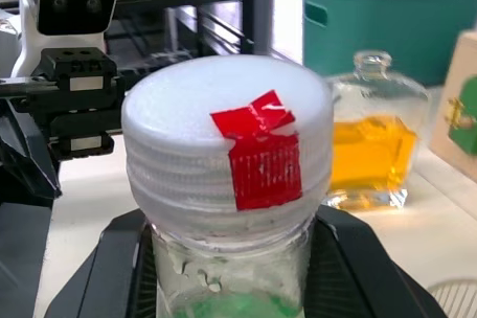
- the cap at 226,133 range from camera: 6.0 centimeters.
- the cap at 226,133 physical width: 3.4 centimeters.
